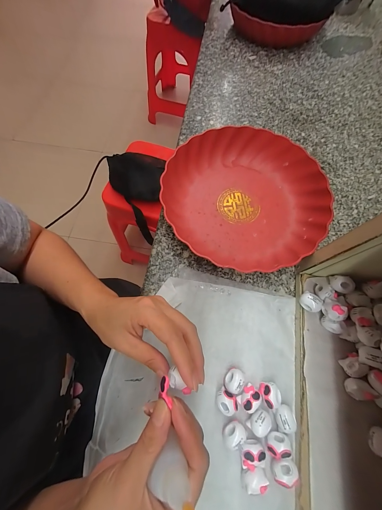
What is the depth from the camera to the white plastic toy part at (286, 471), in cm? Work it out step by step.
Edges: (287, 458), (287, 488)
True span across the view ≈ 3.1 cm
Apparent span = 488 - 458 = 30 px
Focal length ≈ 200 px
Depth = focal length × true span / apparent span = 200 × 3.1 / 30 = 20.7 cm
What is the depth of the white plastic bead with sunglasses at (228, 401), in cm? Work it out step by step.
Edges: (216, 394), (237, 411)
True span across the view ≈ 3.1 cm
Apparent span = √((237 - 216)² + (411 - 394)²) = 27 px
Depth = focal length × true span / apparent span = 200 × 3.1 / 27 = 23.0 cm
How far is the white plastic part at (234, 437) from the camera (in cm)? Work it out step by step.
Edges: (234, 420), (234, 450)
True span across the view ≈ 3.3 cm
Apparent span = 450 - 420 = 30 px
Depth = focal length × true span / apparent span = 200 × 3.3 / 30 = 22.0 cm
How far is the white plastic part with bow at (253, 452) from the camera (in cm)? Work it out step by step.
Edges: (252, 439), (252, 469)
True span across the view ≈ 3.3 cm
Apparent span = 469 - 439 = 30 px
Depth = focal length × true span / apparent span = 200 × 3.3 / 30 = 22.0 cm
